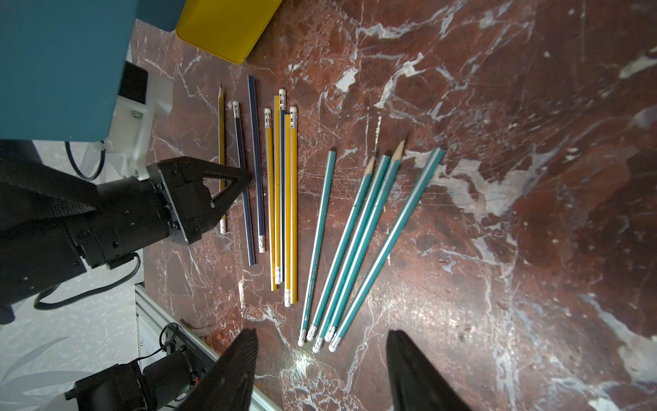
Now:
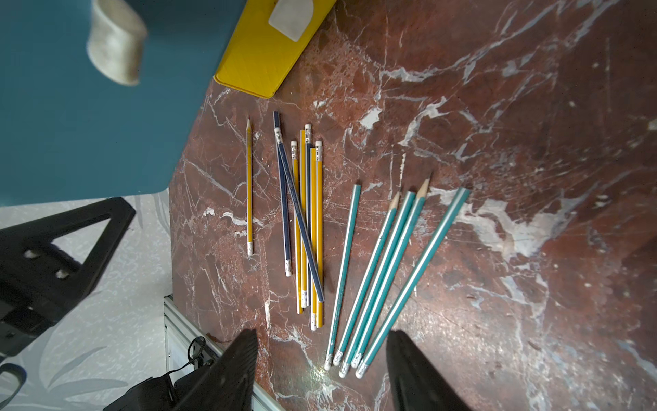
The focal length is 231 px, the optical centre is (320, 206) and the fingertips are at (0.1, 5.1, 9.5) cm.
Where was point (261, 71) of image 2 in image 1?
[232, 34]
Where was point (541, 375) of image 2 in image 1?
[508, 334]
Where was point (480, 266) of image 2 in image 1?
[453, 229]
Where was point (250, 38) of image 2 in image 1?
out of view
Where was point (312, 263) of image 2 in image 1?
[286, 237]
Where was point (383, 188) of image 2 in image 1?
[358, 154]
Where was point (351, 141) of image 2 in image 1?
[327, 105]
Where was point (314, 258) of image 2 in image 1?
[288, 232]
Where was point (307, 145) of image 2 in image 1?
[281, 111]
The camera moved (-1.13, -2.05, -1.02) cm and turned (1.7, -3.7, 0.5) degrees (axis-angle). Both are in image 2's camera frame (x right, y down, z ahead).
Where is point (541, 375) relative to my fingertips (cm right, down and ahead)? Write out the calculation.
In image 1: (508, 334)
Lens distortion: small, but non-square pixels can throw off triangulation
Estimated depth ≈ 14.2 cm
Right of the camera ≈ 13.6 cm
Down from the camera ≈ 9.7 cm
From the fingertips = (right, down, depth) - fingertips = (13.6, 9.7, 14.2) - (0.1, 5.1, 9.5) = (13.5, 4.6, 4.7) cm
Would the fingertips close on that exact spot? no
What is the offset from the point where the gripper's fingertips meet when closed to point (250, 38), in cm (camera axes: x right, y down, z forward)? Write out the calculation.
In image 1: out of view, so can't triangulate
Estimated depth ≈ 21.3 cm
Right of the camera ≈ -6.5 cm
Down from the camera ≈ -14.4 cm
From the fingertips = (right, down, depth) - fingertips = (-6.5, -14.4, 21.3) - (0.1, 5.1, 9.5) = (-6.6, -19.5, 11.8) cm
Would the fingertips close on that exact spot? no
